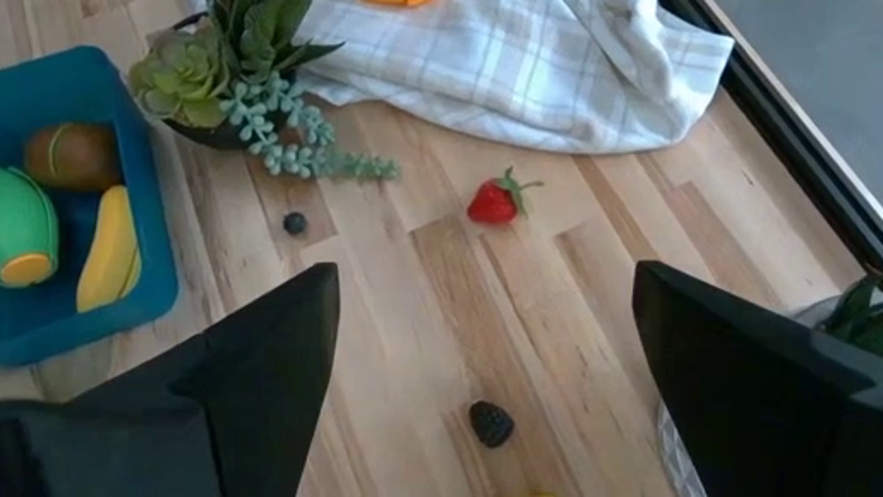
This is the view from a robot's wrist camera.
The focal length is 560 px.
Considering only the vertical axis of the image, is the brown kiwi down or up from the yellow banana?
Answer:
up
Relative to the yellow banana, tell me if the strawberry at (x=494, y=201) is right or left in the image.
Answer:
right
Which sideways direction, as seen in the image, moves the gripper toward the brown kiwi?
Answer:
left
